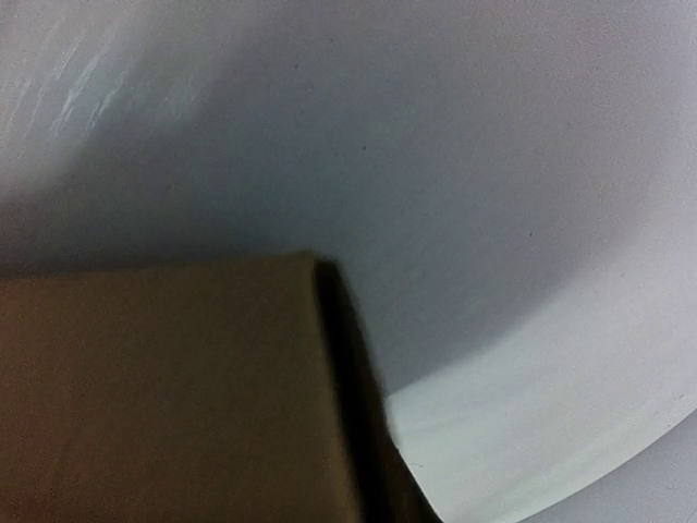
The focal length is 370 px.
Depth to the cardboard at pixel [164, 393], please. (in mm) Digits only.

56

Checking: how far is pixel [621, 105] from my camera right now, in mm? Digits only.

61

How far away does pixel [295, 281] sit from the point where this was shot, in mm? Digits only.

71

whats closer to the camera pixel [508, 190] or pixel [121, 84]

pixel [121, 84]

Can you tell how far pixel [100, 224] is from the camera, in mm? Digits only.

62

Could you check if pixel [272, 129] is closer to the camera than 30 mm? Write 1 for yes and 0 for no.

0

